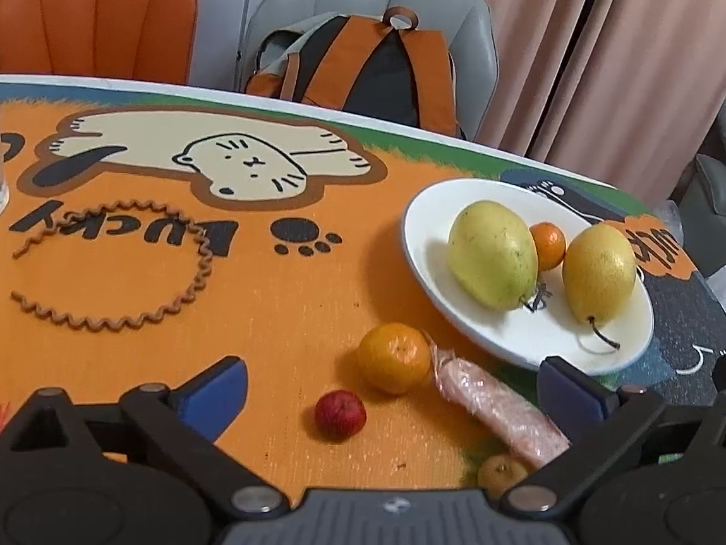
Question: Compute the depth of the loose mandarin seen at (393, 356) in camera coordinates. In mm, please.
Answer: 244 mm

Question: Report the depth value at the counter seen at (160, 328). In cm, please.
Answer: 25.0 cm

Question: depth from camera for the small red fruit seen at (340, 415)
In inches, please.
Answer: 8.7 in

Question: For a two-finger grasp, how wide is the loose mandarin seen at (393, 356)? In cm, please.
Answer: 4.3 cm

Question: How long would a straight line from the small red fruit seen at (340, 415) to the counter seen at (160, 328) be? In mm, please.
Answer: 120 mm

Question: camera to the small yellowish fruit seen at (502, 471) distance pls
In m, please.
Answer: 0.215 m

